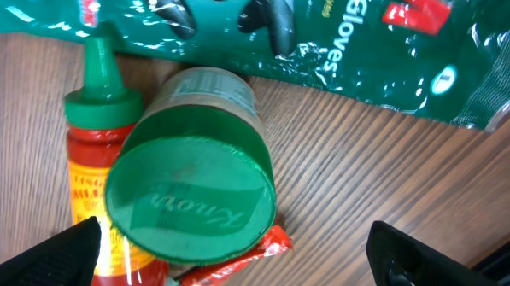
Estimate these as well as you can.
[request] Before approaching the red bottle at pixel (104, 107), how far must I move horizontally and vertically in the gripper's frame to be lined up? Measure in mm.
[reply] Go 66 mm left and 24 mm up.
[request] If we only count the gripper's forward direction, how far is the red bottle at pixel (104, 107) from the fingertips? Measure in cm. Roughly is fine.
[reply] That'd be 6 cm.
